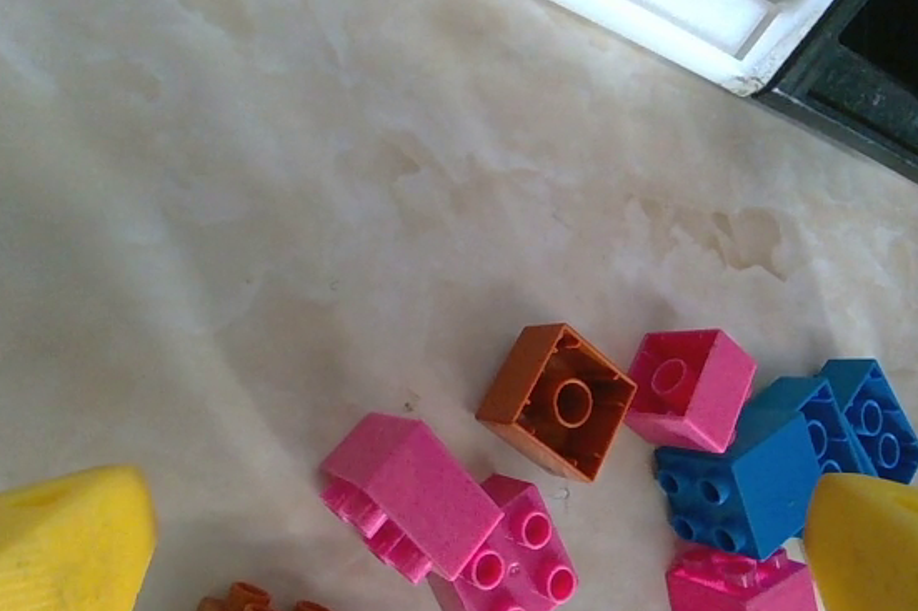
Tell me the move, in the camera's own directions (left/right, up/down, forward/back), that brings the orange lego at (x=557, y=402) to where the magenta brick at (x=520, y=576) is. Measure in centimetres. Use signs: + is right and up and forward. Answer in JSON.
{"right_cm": -1.2, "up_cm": -4.1, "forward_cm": -1.9}
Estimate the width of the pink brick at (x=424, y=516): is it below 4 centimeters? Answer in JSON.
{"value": true}
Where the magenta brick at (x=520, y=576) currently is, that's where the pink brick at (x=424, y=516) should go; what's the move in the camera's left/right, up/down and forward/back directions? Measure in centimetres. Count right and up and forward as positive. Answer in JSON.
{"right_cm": 2.3, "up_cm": -2.5, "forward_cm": 2.4}
